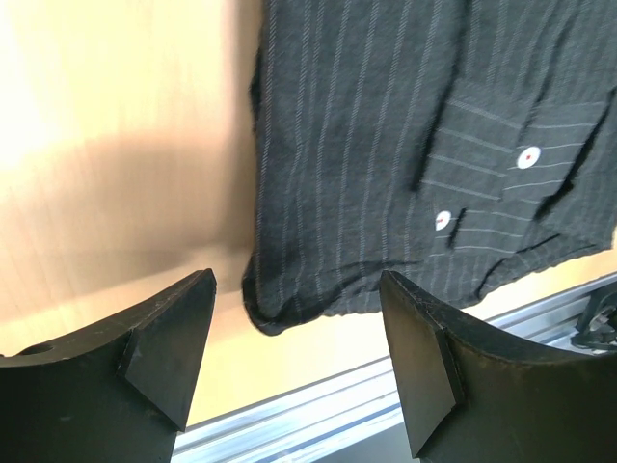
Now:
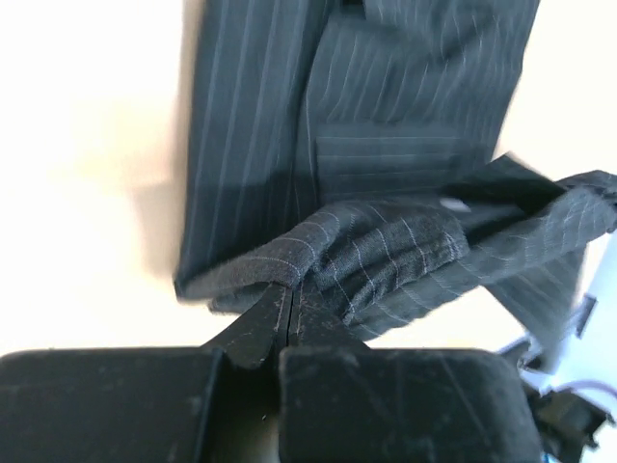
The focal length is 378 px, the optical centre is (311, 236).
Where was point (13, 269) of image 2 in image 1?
out of view
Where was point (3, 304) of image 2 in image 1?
out of view
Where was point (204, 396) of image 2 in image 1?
on the gripper
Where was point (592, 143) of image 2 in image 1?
out of view
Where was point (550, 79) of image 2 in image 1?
out of view
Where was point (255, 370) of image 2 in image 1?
on the gripper
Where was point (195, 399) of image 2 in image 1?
on the gripper
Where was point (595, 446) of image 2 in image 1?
out of view
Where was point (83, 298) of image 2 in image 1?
out of view
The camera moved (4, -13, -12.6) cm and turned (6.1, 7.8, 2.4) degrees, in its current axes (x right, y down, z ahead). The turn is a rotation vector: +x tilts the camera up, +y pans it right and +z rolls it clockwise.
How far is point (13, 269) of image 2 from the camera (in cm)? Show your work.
In image 1: out of view, so can't triangulate
Depth: about 17.7 cm
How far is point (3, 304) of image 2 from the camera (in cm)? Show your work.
In image 1: out of view, so can't triangulate
Depth: about 18.1 cm
